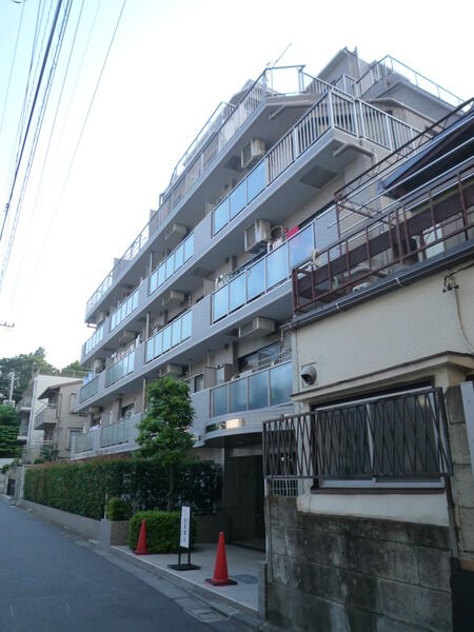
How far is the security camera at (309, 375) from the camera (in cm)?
525.1
